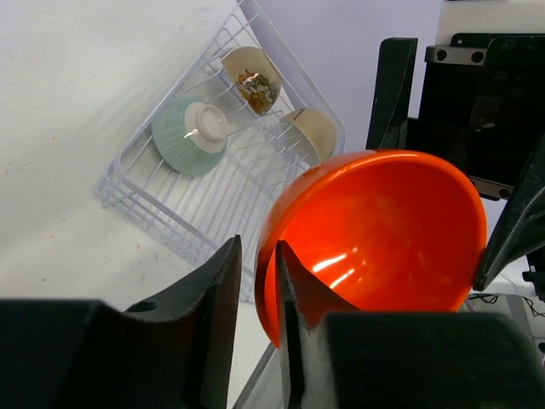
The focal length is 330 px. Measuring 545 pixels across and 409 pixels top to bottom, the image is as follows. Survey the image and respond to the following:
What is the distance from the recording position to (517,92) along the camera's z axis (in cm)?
18.1

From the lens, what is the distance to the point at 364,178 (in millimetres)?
161

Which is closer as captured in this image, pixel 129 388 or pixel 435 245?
pixel 129 388

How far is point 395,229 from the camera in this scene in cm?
17.9

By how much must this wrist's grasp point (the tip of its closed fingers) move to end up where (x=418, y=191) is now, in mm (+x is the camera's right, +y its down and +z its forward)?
(76, -25, 9)

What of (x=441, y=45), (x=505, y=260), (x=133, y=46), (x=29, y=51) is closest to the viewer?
(x=505, y=260)

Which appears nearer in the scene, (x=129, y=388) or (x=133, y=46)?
(x=129, y=388)

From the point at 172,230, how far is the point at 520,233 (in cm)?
37.3

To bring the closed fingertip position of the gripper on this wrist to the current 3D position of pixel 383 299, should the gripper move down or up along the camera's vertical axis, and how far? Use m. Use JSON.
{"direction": "down", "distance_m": 0.034}

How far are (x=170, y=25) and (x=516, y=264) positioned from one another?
0.619 metres

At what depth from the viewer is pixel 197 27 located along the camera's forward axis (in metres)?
0.581

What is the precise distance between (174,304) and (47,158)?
0.354 meters

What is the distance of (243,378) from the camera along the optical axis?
46.8 cm

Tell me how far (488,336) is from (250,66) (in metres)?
0.512

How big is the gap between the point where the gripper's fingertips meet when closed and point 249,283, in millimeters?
381

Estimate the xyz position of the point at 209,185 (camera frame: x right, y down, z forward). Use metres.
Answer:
(-0.094, -0.033, 0.512)

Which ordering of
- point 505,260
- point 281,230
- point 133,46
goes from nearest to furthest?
point 281,230
point 505,260
point 133,46

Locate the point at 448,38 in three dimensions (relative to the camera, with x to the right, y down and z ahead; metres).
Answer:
(0.109, -0.103, 0.203)

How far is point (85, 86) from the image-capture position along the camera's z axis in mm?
400

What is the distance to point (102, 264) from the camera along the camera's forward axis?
365mm

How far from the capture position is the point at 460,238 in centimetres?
15.9

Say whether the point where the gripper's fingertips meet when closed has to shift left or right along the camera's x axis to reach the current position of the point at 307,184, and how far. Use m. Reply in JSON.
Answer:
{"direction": "right", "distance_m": 0.020}

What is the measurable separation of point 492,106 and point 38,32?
0.455m

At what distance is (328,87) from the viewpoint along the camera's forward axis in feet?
2.443

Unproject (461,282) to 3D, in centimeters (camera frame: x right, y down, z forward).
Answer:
(9.4, 3.7, 16.3)

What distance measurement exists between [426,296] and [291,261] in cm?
10.0

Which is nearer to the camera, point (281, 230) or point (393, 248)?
point (281, 230)
